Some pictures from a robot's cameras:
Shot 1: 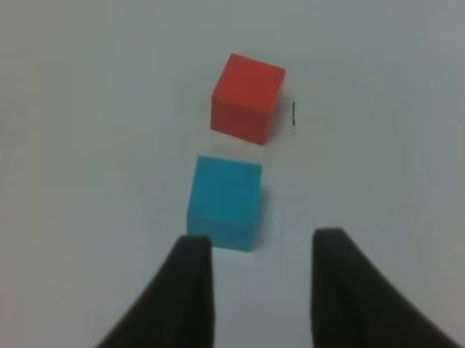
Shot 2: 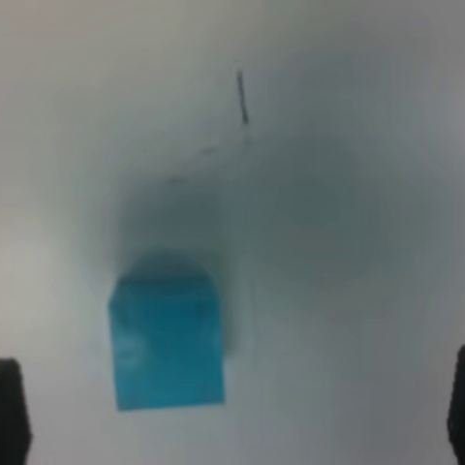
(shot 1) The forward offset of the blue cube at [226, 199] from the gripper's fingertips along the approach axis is 8in.
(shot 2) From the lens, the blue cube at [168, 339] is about 8in away.
